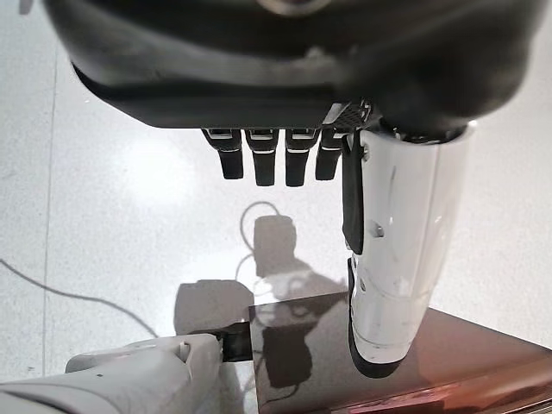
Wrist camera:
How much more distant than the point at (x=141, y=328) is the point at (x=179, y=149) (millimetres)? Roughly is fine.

About 108 mm further away.

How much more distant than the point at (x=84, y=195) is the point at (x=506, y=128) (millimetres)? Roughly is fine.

About 132 mm further away.

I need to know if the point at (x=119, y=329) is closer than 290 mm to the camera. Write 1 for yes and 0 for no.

0

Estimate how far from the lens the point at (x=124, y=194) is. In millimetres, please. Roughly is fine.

The depth is 571 mm.

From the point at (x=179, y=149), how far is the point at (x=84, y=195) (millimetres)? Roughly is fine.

Straight line: 206 mm.

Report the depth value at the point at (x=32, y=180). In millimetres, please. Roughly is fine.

About 564 mm.

